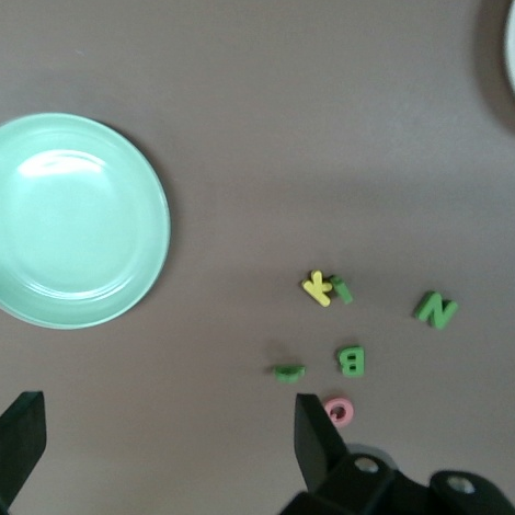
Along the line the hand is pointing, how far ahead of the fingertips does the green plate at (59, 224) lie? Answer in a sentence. In the pointing direction, the distance still to close between the jaws and the green plate is 25.0 cm.
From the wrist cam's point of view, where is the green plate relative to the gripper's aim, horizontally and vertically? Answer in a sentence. You point straight at the green plate after moving 12.1 cm left and 7.2 cm up.
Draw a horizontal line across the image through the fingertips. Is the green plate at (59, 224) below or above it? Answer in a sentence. The green plate at (59, 224) appears above the fingertips in the image.
